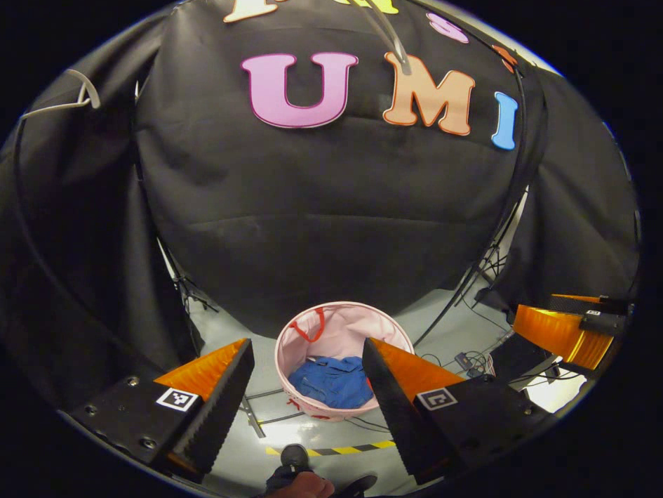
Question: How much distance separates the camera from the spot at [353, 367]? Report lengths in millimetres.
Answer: 744

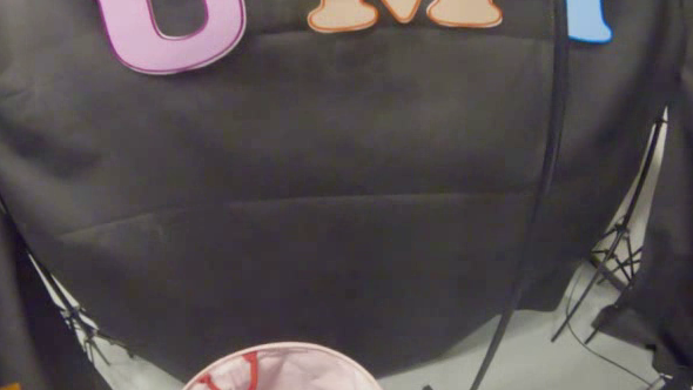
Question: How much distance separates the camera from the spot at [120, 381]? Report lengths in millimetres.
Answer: 987

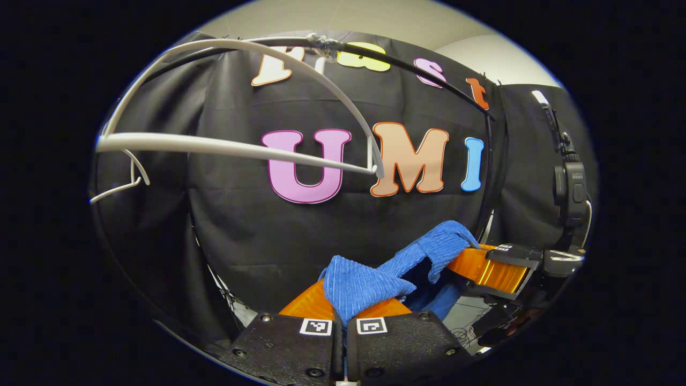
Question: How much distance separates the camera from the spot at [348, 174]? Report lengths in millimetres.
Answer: 594

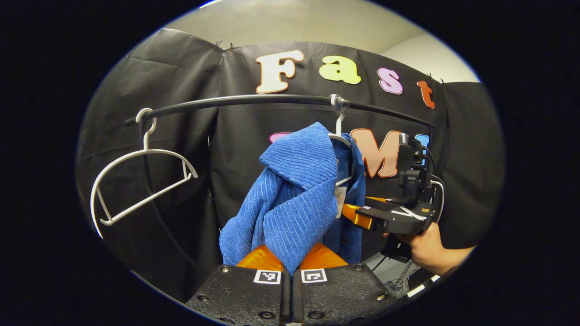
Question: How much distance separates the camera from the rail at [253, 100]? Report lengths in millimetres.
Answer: 208

